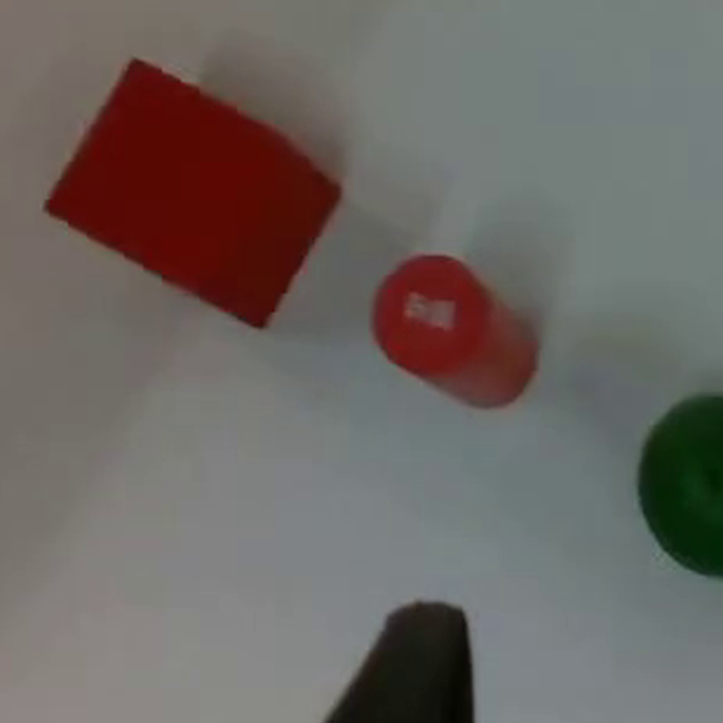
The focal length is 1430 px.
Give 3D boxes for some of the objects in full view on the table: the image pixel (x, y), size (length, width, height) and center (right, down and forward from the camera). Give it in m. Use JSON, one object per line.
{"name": "red cylinder", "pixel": [435, 320], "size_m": [0.029, 0.027, 0.062], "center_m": [0.027, -0.004, 0.359]}
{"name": "red cube", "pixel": [207, 198], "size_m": [0.050, 0.046, 0.051], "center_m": [-0.041, -0.043, 0.396]}

